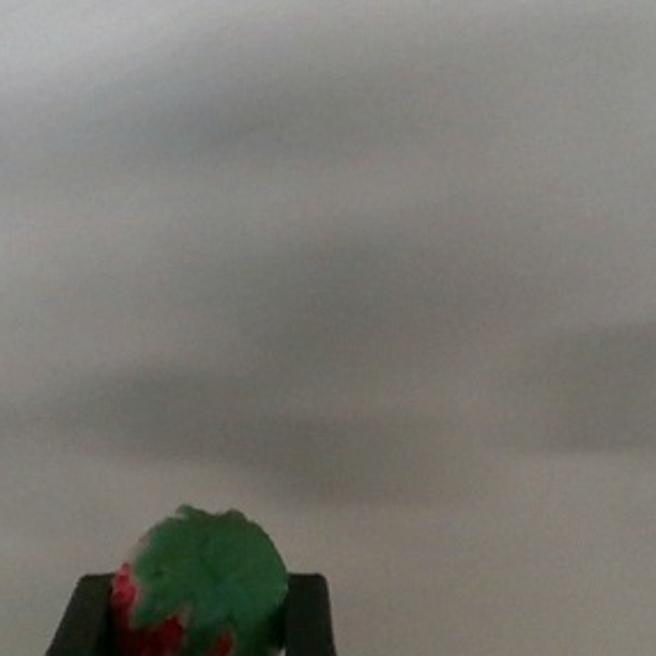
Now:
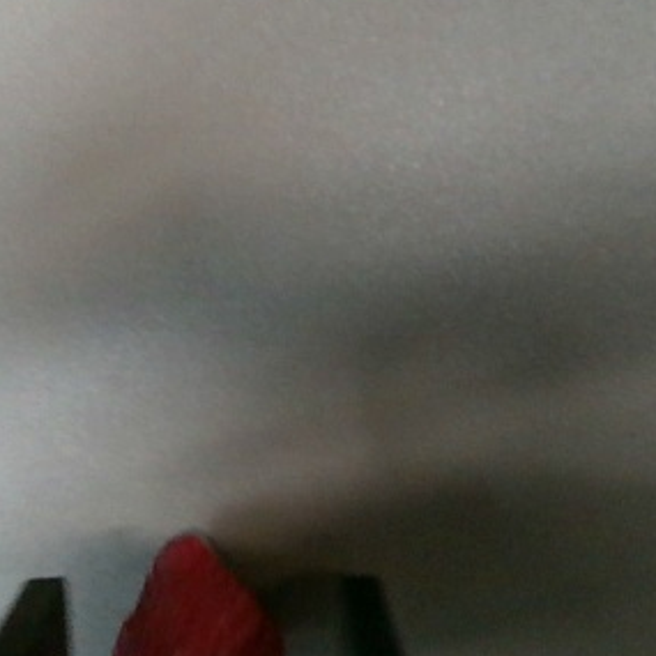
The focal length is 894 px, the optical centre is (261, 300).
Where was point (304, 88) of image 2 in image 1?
out of view
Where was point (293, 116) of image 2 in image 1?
out of view
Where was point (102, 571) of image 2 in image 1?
out of view
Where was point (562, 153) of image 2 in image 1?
out of view
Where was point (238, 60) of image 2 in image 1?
out of view
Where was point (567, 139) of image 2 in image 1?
out of view
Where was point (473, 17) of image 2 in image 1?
out of view
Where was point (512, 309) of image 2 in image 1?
out of view
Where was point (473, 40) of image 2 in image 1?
out of view
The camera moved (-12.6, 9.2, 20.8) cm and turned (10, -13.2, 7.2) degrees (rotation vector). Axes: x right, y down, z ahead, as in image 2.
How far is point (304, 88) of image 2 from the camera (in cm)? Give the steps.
In image 1: out of view, so can't triangulate
Estimated depth ≈ 14.3 cm
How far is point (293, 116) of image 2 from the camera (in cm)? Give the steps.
In image 1: out of view, so can't triangulate
Estimated depth ≈ 14.6 cm
